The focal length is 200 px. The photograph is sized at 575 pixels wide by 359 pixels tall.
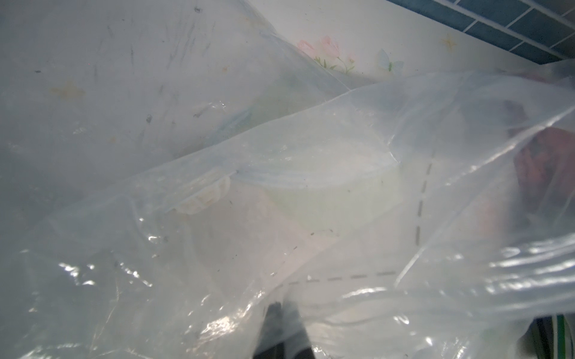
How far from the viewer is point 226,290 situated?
0.556 feet

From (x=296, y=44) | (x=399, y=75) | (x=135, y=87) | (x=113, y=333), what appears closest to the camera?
(x=113, y=333)

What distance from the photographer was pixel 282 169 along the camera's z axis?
20.3 cm

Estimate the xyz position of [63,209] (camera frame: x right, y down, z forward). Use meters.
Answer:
(-0.166, 0.017, 0.152)

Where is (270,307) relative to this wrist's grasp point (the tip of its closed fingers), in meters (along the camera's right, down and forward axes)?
(-0.010, 0.048, 0.078)

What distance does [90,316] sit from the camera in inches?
5.71

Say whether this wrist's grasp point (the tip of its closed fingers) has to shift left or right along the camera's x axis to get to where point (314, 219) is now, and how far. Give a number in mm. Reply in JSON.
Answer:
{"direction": "right", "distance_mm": 32}

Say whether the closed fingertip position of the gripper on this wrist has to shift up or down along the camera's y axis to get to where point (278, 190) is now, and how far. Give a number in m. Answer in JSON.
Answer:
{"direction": "up", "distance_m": 0.046}

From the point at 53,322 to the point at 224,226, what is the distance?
0.128m

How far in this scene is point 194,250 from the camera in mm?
169

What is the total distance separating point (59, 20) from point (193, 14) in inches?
4.53

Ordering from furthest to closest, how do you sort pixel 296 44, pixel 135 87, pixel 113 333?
pixel 296 44, pixel 135 87, pixel 113 333

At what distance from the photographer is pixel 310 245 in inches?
7.64

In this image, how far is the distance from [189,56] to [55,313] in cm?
22.7

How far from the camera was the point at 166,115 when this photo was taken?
0.613 feet

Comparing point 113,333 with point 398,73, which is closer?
point 113,333

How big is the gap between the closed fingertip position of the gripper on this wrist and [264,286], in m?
0.089

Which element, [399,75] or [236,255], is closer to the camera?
[236,255]

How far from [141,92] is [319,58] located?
199 millimetres

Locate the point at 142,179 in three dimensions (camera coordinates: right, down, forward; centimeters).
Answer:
(-11.8, -0.5, 17.1)

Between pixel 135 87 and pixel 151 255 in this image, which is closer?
pixel 151 255

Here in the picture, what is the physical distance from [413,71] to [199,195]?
0.329 metres

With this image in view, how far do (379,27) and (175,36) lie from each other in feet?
0.903

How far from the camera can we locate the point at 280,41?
238 millimetres

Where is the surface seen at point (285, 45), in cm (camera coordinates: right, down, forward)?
(0.4, -15.6, 23.9)

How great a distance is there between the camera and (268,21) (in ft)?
0.787

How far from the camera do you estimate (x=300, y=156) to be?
210 mm
